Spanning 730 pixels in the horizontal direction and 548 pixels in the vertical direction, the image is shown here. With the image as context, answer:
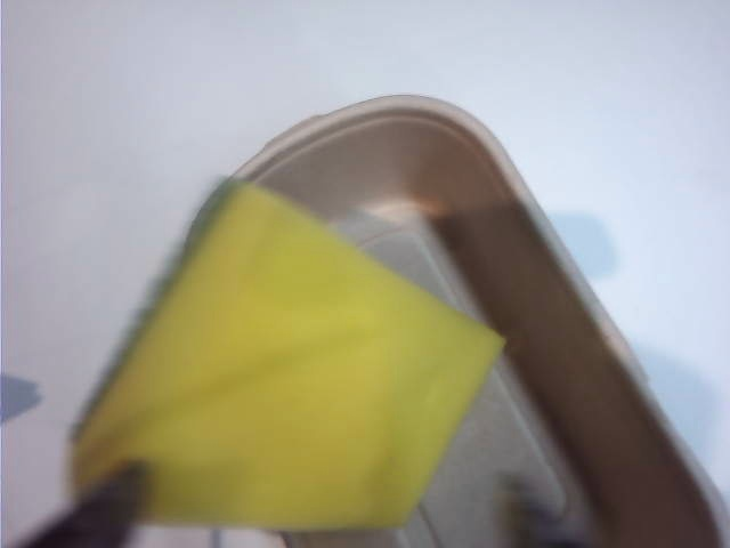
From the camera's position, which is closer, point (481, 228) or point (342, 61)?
point (481, 228)

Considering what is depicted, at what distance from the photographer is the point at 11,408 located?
0.238 m

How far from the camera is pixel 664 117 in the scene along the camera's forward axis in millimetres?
202

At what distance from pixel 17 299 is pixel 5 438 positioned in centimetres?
6.4

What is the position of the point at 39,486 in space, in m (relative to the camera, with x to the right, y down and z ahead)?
(-0.146, 0.094, 0.229)

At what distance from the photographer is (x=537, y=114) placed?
212mm

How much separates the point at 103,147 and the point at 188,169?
49 millimetres

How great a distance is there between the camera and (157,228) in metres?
0.240

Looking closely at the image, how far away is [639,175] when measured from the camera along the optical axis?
0.200m

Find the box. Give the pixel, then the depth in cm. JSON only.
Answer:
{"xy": [548, 331], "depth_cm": 17.1}

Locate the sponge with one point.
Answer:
[286,378]

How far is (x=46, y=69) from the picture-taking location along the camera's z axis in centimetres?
27.0

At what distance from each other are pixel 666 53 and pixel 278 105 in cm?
16.3

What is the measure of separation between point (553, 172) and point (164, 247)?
17.2 cm

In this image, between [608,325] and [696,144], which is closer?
[608,325]

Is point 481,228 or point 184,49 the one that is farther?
point 184,49

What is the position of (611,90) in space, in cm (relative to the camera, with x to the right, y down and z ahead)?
(9.6, -7.2, 20.8)

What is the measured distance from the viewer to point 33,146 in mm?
262

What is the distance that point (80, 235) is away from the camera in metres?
0.247
